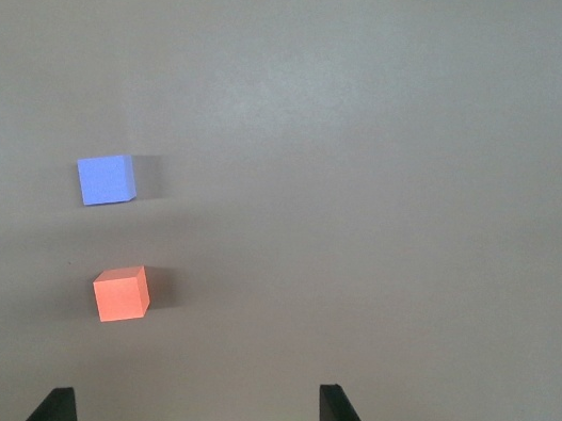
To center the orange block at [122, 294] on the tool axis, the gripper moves 129 mm to the left and 60 mm down.
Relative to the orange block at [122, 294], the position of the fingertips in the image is lower.
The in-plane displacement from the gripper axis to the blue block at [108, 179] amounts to 139 mm to the left and 98 mm up.
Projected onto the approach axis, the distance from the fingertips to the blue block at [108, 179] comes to 392 mm.
